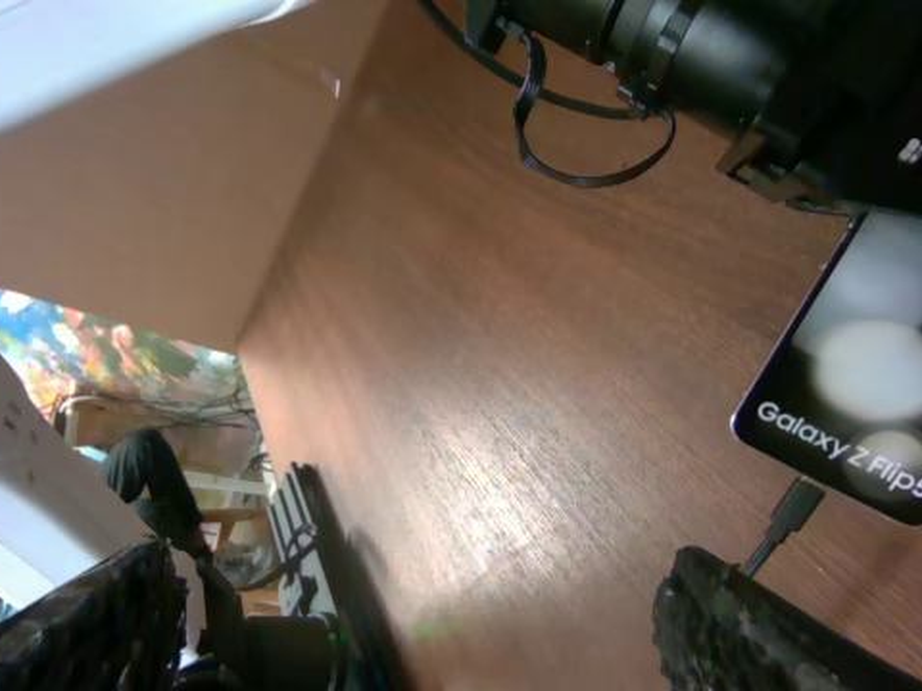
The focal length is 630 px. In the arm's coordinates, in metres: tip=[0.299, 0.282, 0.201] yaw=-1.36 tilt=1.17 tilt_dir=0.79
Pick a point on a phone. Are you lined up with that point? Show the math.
Phone: at (903, 371)
Where the gripper would land if lowered vertically: (916, 614)
Offset right in the picture ≈ 0.027 m (measured in the arm's xy plane; from this camera angle, the point appears left of the landing spot)
Offset up in the picture ≈ 0.074 m
Picture right, in the arm's axes = (cos(yaw), sin(yaw)) = (cos(-1.36), sin(-1.36)) = (0.209, -0.978)
Picture up, in the arm's axes = (-sin(yaw), cos(yaw)) = (0.978, 0.209)
Move = offset right * picture right + offset up * picture up = 0.027 * (0.209, -0.978) + 0.074 * (0.978, 0.209) = (0.078, -0.011) m
Goal = tip + move = (0.299, 0.282) + (0.078, -0.011) = (0.377, 0.271) m
Length of the move = sqrt(0.078^2 + (-0.011)^2) = 0.079 m
Lined up (within 0.02 m)? 0.079 >= 0.02, so no
